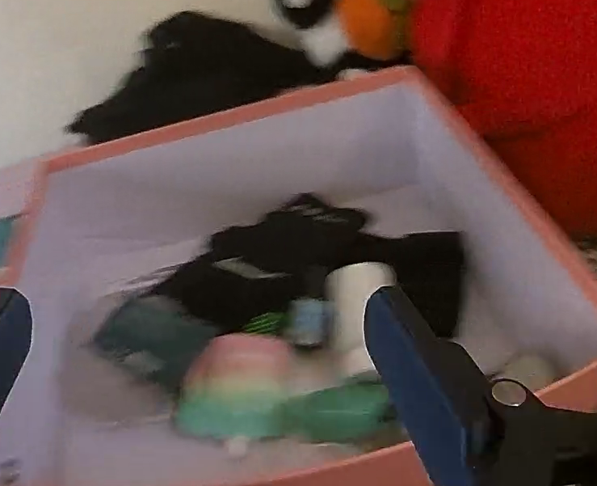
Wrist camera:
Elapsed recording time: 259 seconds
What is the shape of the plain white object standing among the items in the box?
The white object is roughly cylindrical.
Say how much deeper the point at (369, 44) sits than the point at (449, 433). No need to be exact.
Approximately 20 in.
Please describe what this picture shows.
The picture shows a slightly blurred view of a pink-rimmed box holding black fabric and several small items, with dark blue gripper fingers in the foreground and a red surface behind.
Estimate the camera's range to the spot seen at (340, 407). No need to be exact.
Approximately 12 in.
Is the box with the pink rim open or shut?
Open at the top
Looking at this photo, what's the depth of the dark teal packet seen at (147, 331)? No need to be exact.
Approximately 14 in.
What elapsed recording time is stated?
The stated elapsed recording time is 259 seconds.
